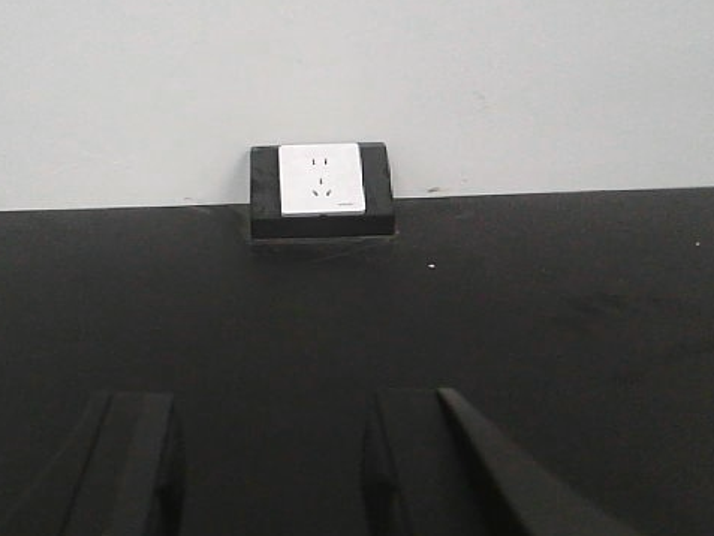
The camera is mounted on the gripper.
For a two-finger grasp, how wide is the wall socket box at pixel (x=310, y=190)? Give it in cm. 14.4
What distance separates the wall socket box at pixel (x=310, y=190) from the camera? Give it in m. 0.764
